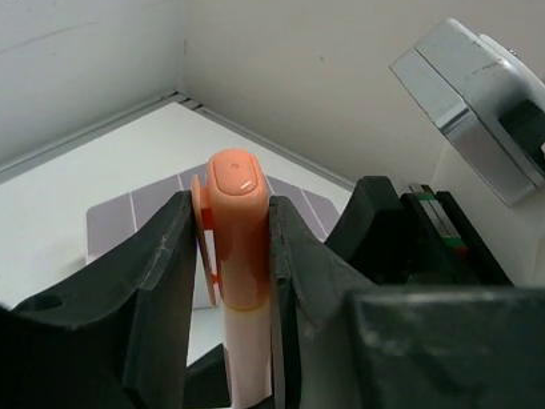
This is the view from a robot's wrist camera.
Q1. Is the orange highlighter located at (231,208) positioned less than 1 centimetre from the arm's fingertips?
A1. nope

